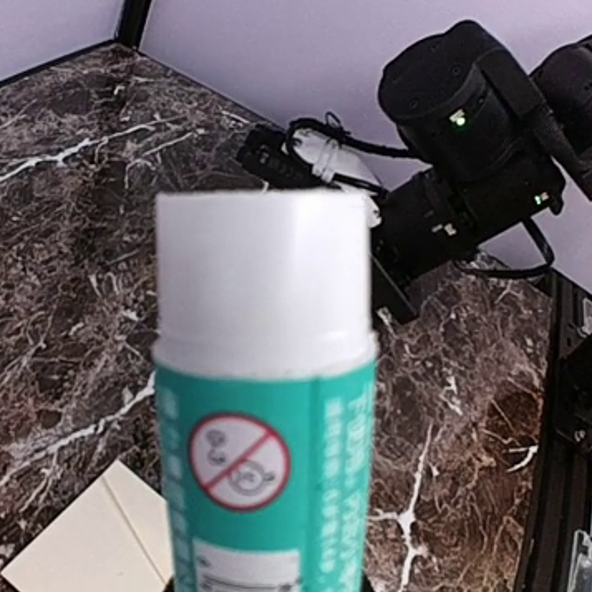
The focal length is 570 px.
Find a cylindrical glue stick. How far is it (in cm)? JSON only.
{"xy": [266, 342], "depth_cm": 5.0}
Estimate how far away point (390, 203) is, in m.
0.342
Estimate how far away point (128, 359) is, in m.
0.417
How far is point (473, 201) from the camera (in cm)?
30.3
